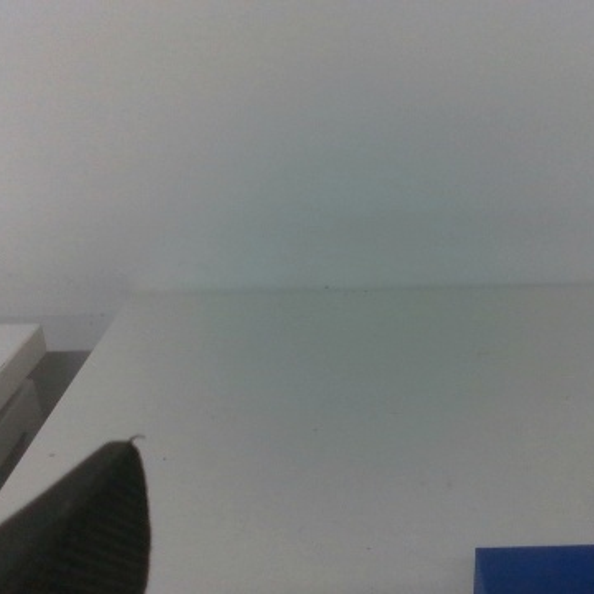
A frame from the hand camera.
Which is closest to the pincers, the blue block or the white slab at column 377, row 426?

Of the blue block and the white slab at column 377, row 426, the manipulator's fingertips sit nearer to the blue block.

